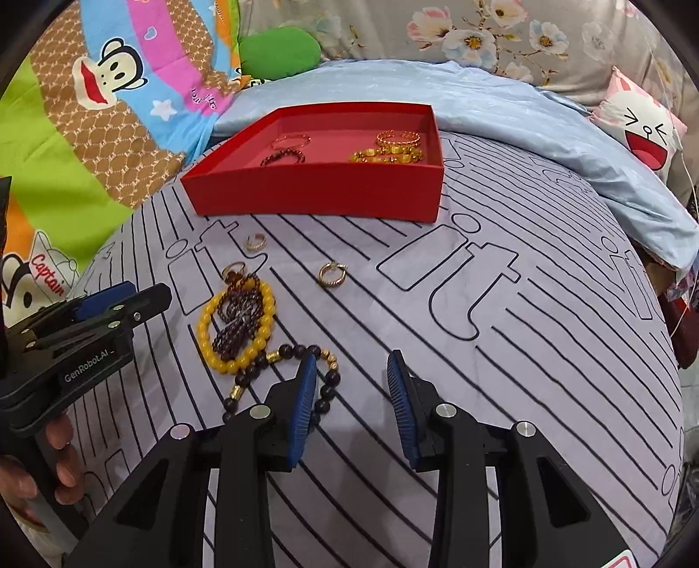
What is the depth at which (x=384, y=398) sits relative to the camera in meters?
0.129

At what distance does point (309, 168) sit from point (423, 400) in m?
0.172

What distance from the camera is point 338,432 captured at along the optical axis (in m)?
0.121

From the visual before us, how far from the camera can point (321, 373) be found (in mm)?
141

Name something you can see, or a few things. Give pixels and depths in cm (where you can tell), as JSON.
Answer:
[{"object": "dark purple bead strand", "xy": [238, 326]}, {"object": "yellow bead bracelet", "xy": [245, 361]}, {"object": "striped cover", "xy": [481, 350], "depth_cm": 13.8}, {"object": "red tray", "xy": [315, 192], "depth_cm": 20.3}]

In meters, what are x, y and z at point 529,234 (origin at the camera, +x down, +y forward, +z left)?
(-0.051, 0.193, -0.154)

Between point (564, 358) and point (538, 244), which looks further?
point (538, 244)

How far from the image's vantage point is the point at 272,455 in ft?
0.206

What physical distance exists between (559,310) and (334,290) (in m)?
0.157

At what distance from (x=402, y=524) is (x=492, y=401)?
0.077 metres

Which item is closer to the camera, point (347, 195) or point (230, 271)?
point (230, 271)

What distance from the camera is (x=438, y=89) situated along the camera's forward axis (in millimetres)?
457

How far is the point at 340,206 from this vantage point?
21.0cm

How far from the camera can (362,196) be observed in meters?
0.197

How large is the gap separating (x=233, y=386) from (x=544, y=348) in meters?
0.185

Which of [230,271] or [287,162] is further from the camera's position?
[287,162]

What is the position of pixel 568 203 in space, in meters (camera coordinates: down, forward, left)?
(-0.104, 0.225, -0.251)

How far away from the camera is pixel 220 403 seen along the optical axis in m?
0.132
